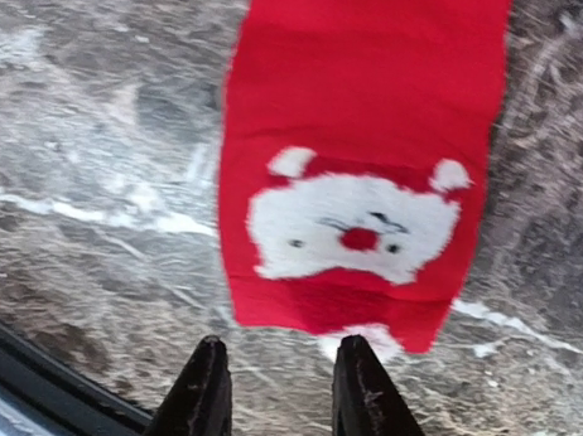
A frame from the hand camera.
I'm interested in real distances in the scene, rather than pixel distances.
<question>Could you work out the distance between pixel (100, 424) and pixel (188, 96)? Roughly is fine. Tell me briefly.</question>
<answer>I'd say 17cm.</answer>
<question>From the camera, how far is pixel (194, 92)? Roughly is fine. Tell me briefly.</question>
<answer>Somewhere near 14cm.</answer>
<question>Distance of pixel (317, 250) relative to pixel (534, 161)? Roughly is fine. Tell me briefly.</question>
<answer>It comes to 8cm.</answer>
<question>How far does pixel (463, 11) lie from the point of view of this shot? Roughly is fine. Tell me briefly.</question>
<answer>Pixel (463, 11) sits about 11cm away.</answer>
